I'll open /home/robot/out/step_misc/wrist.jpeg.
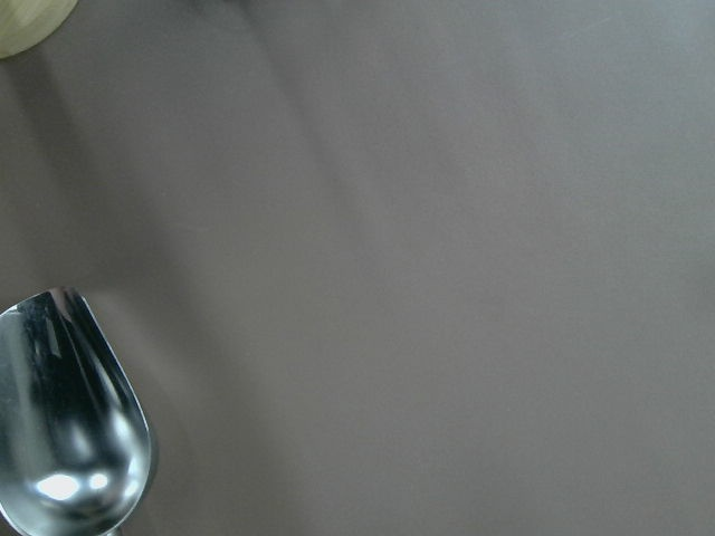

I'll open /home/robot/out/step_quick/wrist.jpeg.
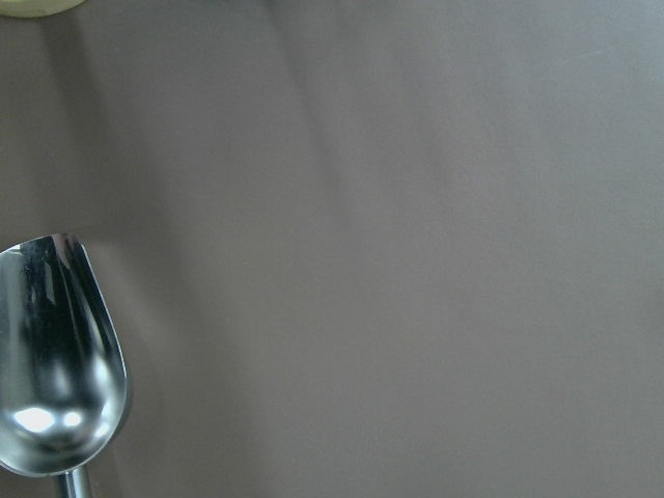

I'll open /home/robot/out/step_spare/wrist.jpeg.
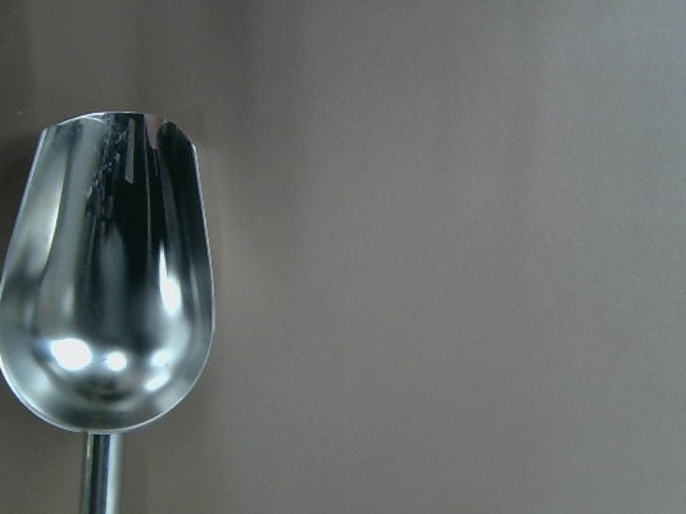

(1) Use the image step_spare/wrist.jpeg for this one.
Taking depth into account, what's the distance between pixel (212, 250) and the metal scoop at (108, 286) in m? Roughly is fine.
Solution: 0.05
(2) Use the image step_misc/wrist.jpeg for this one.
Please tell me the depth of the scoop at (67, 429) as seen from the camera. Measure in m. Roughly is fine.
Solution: 0.30
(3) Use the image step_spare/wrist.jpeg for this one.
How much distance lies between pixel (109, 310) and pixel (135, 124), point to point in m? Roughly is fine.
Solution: 0.09
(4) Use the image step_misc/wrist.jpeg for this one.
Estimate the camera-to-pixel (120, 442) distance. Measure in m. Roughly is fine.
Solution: 0.30
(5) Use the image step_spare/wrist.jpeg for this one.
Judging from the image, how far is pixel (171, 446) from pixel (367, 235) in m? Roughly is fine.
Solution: 0.16
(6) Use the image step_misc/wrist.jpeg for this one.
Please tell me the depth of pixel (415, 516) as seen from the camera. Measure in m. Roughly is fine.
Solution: 0.34
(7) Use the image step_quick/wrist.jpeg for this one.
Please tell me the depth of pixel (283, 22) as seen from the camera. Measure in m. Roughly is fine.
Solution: 0.32
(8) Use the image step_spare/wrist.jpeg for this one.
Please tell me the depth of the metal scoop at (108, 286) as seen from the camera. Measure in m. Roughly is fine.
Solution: 0.27
